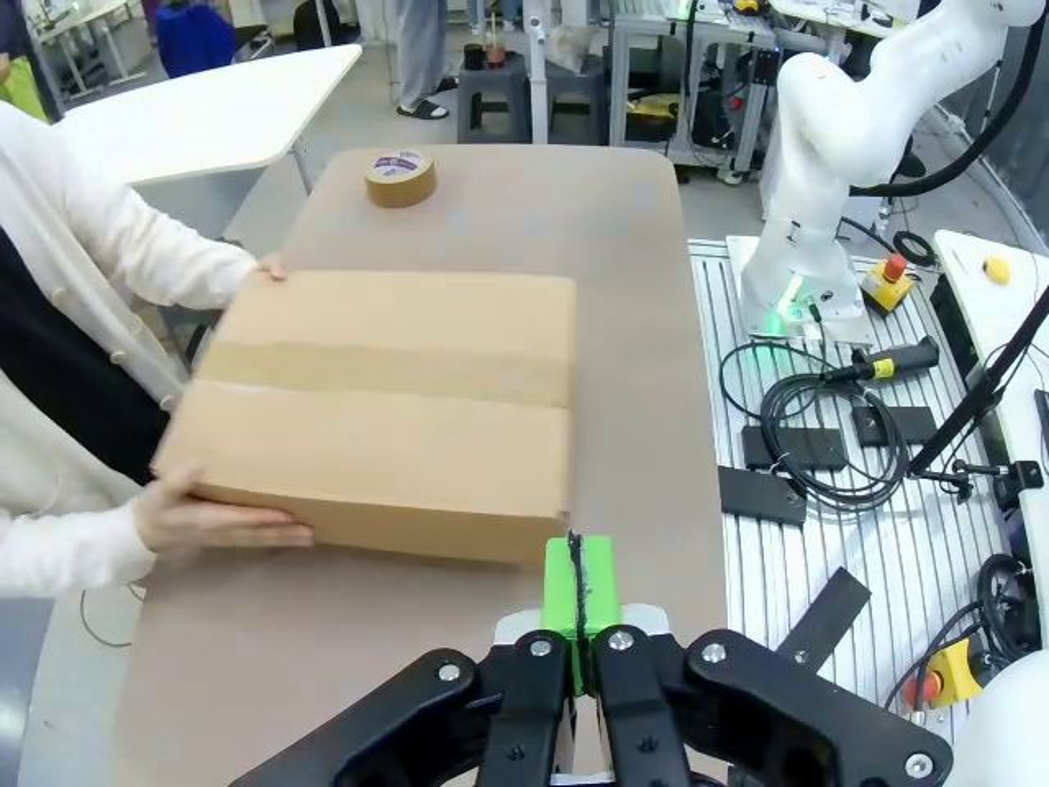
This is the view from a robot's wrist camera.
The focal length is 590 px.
Input: In terms of actual size, which is smaller: the box at [387, 409] or the tape roll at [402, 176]?
Output: tape roll
Input: For the box at [387, 409] to reach the tape roll, which vertical direction in the image does it need to move?
Output: up
Input: The box at [387, 409] is fixed. To meet it, should the tape roll go farther from the camera or closer to the camera? Reply with one of those two words.
Output: closer
